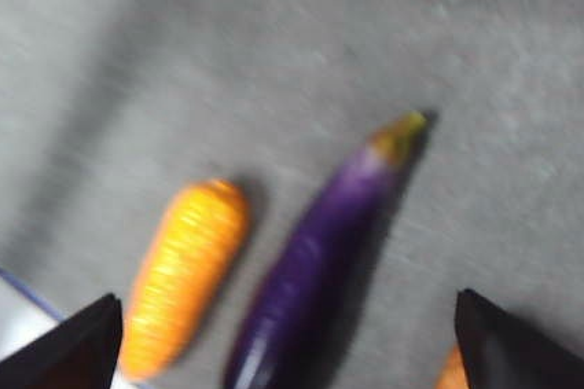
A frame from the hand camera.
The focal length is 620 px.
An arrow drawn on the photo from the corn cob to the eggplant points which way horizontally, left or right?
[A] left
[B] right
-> B
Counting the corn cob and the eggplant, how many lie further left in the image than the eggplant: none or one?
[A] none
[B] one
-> B
